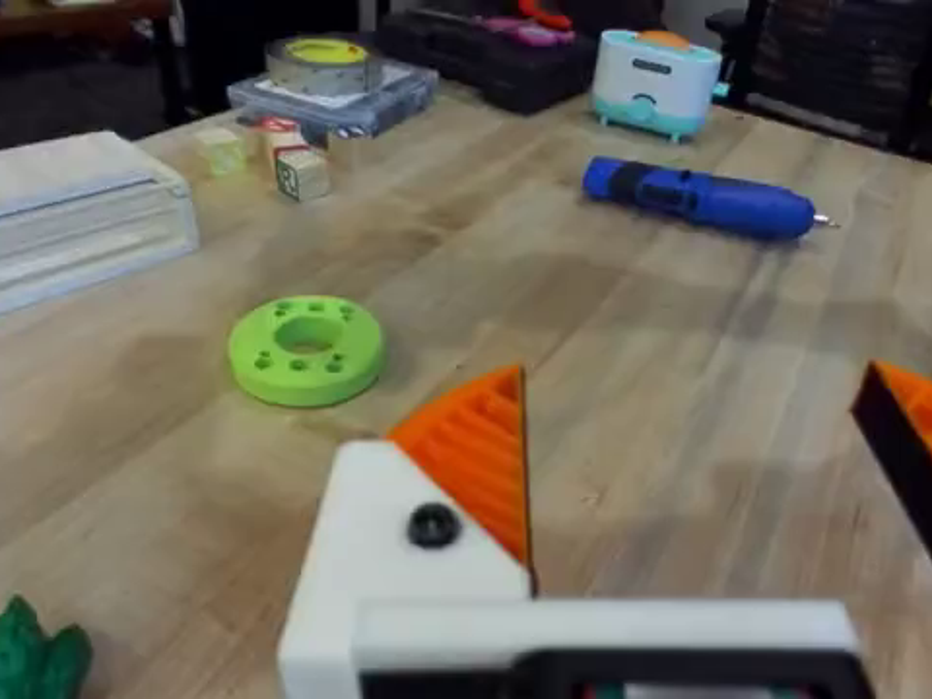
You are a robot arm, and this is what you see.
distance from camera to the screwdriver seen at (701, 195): 61.3 centimetres
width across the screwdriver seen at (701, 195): 4.5 centimetres
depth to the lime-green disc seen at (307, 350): 43.3 centimetres
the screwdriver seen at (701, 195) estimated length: 20.8 centimetres
